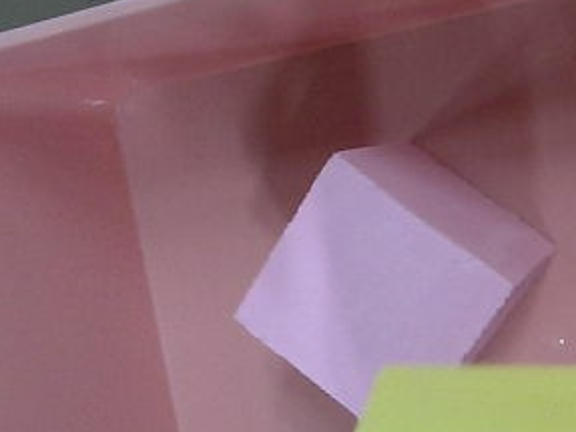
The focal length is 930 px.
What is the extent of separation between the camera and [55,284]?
1.111ft

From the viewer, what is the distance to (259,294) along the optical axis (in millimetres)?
278

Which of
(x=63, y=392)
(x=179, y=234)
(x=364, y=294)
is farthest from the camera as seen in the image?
(x=179, y=234)

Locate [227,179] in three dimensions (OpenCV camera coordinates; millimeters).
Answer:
(-22, -13, 345)

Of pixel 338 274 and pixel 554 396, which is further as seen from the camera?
pixel 338 274

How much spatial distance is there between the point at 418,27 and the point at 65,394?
17.5 cm

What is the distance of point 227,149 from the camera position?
34.3cm

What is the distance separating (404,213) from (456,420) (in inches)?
4.46

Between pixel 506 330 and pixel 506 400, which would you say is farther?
pixel 506 330

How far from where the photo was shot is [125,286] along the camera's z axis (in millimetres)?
366

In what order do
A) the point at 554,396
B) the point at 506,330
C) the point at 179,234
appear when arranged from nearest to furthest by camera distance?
the point at 554,396, the point at 506,330, the point at 179,234

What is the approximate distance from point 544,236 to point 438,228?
0.061m

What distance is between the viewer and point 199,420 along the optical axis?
0.367 m

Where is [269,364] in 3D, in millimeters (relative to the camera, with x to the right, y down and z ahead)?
(-6, 55, 349)

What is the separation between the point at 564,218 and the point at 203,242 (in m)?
0.135

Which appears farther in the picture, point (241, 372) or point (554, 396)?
point (241, 372)

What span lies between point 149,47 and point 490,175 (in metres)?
0.116

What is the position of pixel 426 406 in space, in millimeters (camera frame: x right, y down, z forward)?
(23, 31, 152)

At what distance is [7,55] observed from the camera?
273 mm

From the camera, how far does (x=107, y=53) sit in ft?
0.942

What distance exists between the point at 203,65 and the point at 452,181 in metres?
0.098

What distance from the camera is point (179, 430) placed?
0.372 metres

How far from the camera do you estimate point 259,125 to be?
0.335m
